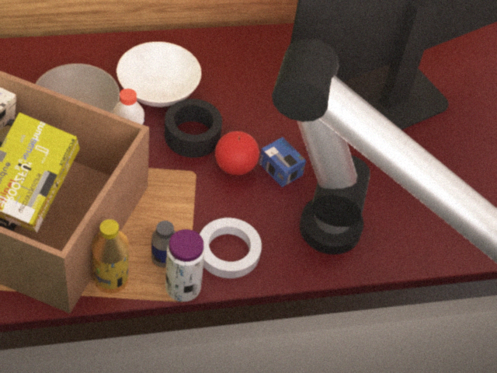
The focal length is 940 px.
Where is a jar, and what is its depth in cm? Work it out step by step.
Location: (184, 265)
Edges: (166, 264), (202, 266)
Span in pixels = √((202 - 166)² + (266 - 264)²) = 36 px
Actual span ≈ 6.0 cm
Distance = focal length · actual span / span in pixels = 940 · 6.0 / 36 = 156.7 cm
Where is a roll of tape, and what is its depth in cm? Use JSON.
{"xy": [238, 231], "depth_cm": 169.9}
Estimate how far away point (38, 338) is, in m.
2.444
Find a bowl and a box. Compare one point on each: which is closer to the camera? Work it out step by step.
Bowl: at (159, 73), depth ≈ 193.4 cm
Box: at (33, 169), depth ≈ 154.8 cm
Comparison: 154.8 < 193.4
Closer: box
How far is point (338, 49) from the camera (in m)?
1.718
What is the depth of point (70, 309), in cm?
157.4
